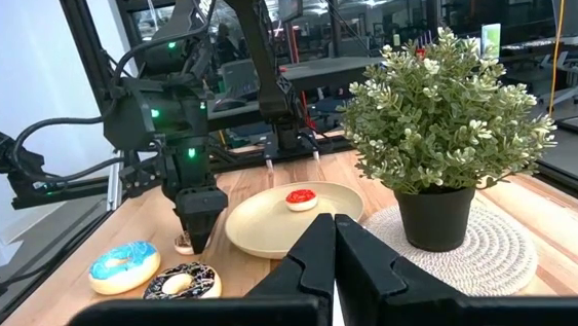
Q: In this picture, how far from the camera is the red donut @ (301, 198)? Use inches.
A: Looks like 20.7 inches.
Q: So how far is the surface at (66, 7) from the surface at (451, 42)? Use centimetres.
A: approx 70.5 centimetres
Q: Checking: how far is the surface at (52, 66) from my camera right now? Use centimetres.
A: I'd estimate 308.3 centimetres.
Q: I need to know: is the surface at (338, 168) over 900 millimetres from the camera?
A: No.
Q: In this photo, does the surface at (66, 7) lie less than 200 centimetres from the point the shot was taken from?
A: Yes.
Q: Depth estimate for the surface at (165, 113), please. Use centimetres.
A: Around 38.4 centimetres.
